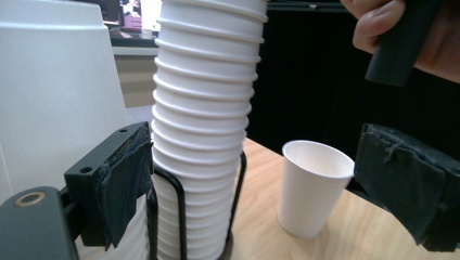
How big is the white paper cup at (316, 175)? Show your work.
Actual span: about 12.5 cm
Edge pixels: (312, 236), (319, 143)
Span in the image = sqrt((319 - 312)^2 + (236 - 143)^2) = 93 px
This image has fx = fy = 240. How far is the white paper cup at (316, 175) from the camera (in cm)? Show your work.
Distance from the camera = focal length * actual span / span in the image = 240 * 12.5 / 93 = 32.3 cm
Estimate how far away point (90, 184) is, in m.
0.06
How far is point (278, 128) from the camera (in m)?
1.39
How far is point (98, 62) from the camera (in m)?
0.11
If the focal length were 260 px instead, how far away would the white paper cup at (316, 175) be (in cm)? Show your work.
Distance from the camera = focal length * actual span / span in the image = 260 * 12.5 / 93 = 34.9 cm
